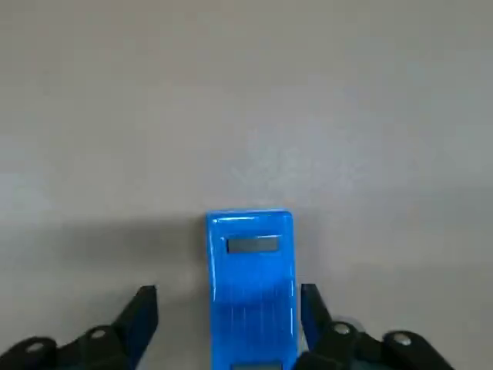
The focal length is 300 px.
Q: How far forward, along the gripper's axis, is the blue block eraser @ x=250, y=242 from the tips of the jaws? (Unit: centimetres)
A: 1.9
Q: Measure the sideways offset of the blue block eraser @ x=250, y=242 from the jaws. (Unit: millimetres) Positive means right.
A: +10
